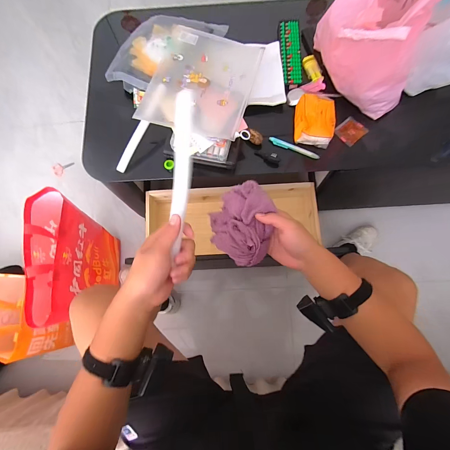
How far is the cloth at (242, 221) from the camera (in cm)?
41.0
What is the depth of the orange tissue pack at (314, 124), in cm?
63.3
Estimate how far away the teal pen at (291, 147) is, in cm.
64.8
